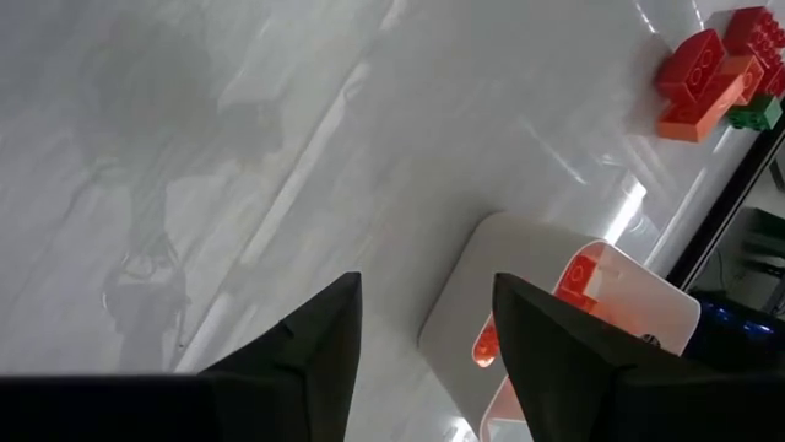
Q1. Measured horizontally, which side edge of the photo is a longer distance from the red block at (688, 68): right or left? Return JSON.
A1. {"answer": "left"}

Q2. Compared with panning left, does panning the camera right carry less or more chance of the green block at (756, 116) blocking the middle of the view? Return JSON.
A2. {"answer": "more"}

